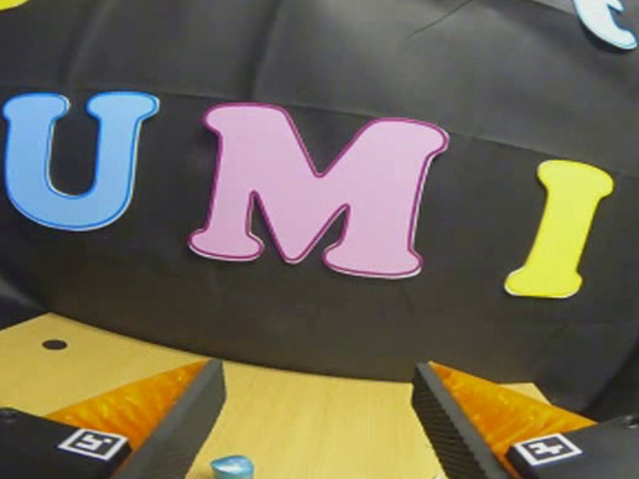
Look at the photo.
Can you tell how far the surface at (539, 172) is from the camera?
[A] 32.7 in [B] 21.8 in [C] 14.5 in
[B]

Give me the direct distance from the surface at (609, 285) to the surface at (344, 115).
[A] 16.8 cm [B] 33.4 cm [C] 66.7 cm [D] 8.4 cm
[C]

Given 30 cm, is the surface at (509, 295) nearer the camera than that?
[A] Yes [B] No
[B]

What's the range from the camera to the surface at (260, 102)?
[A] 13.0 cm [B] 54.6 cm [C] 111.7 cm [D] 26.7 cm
[B]

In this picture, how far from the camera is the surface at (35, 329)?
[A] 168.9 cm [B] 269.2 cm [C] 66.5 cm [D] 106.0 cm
[C]

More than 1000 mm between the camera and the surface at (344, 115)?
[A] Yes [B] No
[B]

